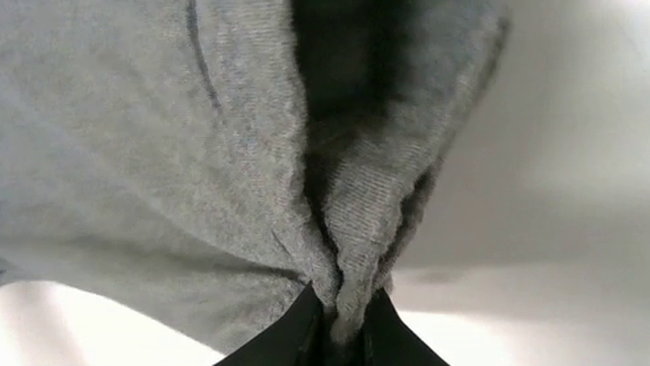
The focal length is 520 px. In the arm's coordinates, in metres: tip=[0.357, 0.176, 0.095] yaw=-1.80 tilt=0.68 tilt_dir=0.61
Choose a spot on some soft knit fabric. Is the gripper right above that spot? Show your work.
Soft knit fabric: at (271, 45)
Spot straight below the gripper: (456, 194)
Gap right in the picture ≈ -0.028 m
Gap up in the picture ≈ 0.063 m
Picture right, in the arm's axes = (cos(yaw), sin(yaw)) = (cos(-1.80), sin(-1.80)) = (-0.227, -0.974)
Picture up, in the arm's axes = (-sin(yaw), cos(yaw)) = (0.974, -0.227)
Move = gap right × picture right + gap up × picture up = -0.028 × (-0.227, -0.974) + 0.063 × (0.974, -0.227) = (0.068, 0.013) m
Goal = tip + move = (0.357, 0.176) + (0.068, 0.013) = (0.425, 0.189) m
Distance to move = √(0.068² + 0.013²) = 0.069 m
Lined up (within 0.02 m)? 0.069 ≥ 0.02, so no
